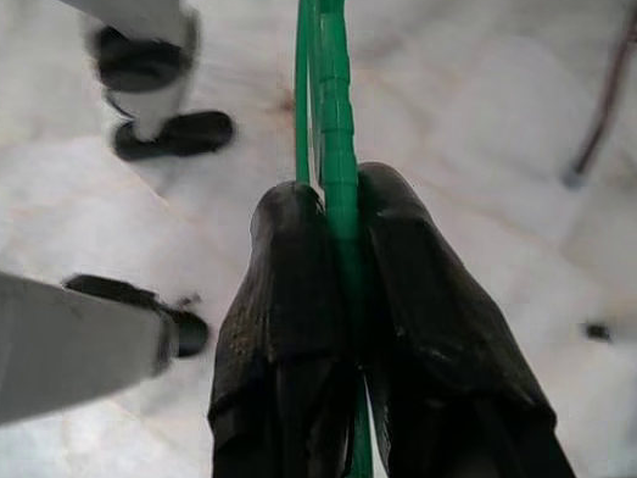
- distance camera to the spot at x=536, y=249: 0.824 m
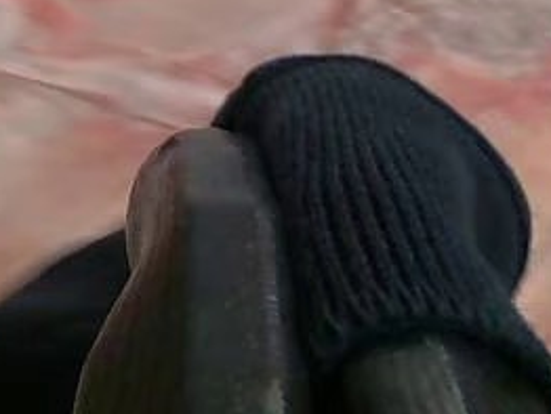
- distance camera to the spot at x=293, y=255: 0.071 m
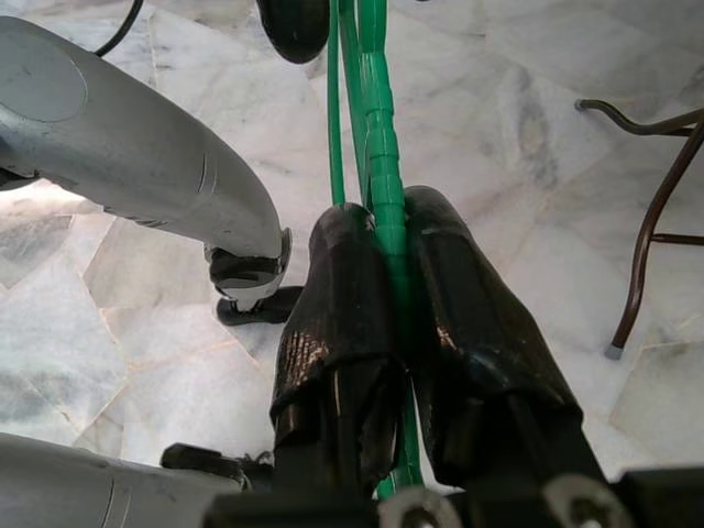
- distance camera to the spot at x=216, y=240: 0.411 m
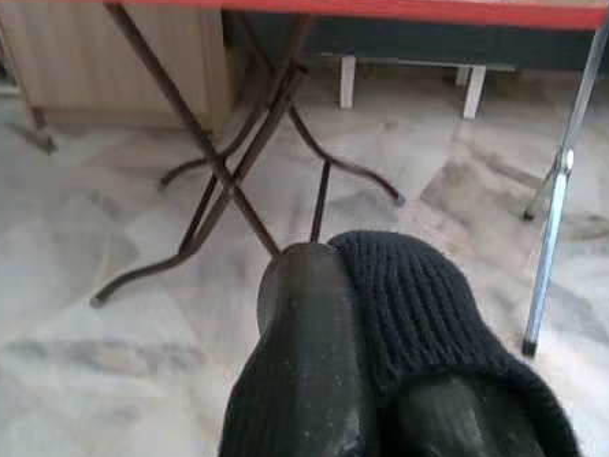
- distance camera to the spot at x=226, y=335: 1.061 m
